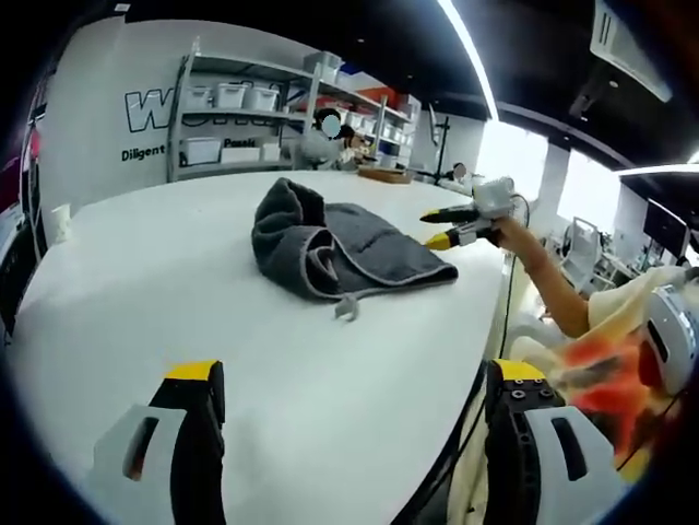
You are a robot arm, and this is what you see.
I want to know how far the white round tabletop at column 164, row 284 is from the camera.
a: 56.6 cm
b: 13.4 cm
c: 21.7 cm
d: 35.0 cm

c: 21.7 cm

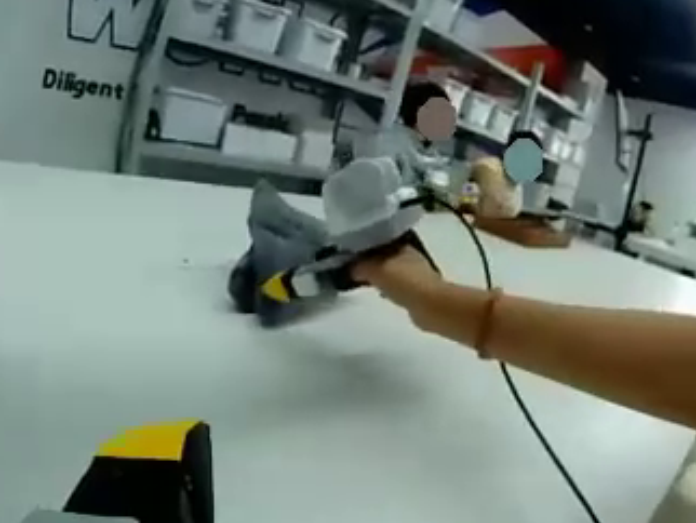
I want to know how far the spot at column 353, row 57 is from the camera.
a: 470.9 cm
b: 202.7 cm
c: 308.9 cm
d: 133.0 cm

c: 308.9 cm

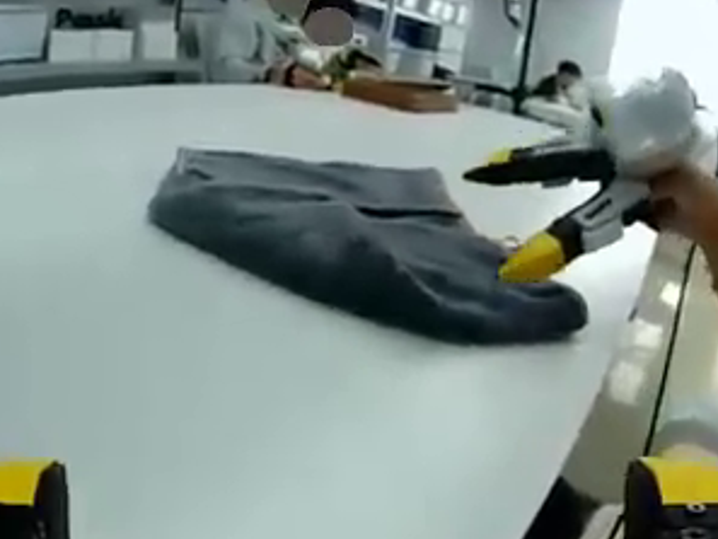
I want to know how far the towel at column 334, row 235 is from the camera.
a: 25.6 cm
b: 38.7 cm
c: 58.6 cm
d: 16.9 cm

b: 38.7 cm

